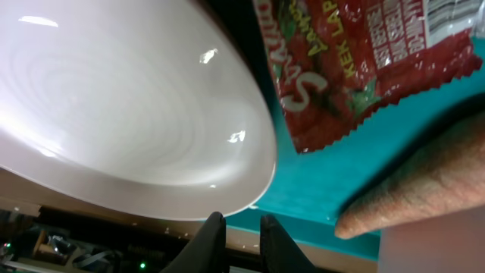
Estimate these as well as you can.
Input: Sweeping your gaze from the left side of the picture, which of the orange carrot or the red snack wrapper would you notice earlier?
Output: the red snack wrapper
Input: If tape were laid horizontally from the left edge of the picture, which would it reach using less tape, the red snack wrapper or the orange carrot?
Output: the red snack wrapper
